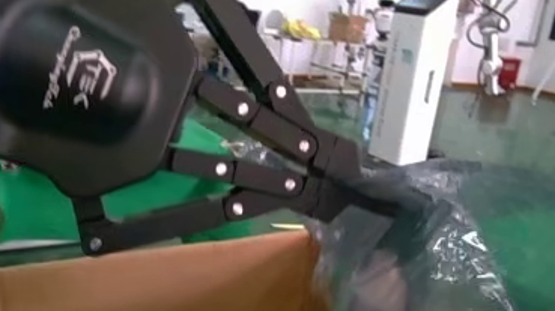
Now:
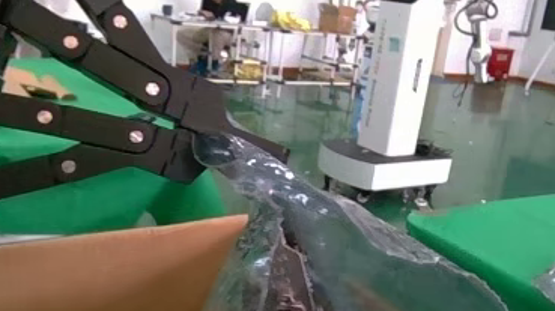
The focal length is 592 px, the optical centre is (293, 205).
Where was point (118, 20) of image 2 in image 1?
[279, 90]
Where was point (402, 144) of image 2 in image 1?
[413, 154]
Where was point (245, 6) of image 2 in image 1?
[256, 14]
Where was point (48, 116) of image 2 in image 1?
[224, 168]
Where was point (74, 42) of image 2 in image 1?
[246, 109]
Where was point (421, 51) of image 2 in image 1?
[434, 63]
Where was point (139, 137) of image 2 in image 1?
[291, 184]
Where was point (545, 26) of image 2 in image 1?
[553, 36]
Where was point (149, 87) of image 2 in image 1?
[302, 144]
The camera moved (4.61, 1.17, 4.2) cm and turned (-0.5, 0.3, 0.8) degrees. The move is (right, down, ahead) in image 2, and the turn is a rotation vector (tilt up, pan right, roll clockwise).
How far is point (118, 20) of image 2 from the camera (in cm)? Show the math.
In image 1: (279, 90)
Lens distortion: small
Without the rotation = (279, 90) rotated by (0.5, -0.3, -0.8) degrees = (274, 85)
Shift in x = 274 - 118 = 156 px
Pixels from centre = 274 - 293 = -19 px
Depth = (focal length × move right - pixels from centre × move ahead) / shift = (592 × 4.61 - (-19) × 4.2) / 156 = (2729.12 - (-79.8)) / 156 = 2808.92 / 156 = 18.0 cm
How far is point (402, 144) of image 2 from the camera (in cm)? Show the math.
In image 1: (413, 154)
Lens distortion: small
Without the rotation = (413, 154) rotated by (0.5, -0.3, -0.8) degrees = (409, 147)
Shift in x = 409 - 402 = 7 px, too small to triangulate
Depth by eye ≈ 316.0 cm
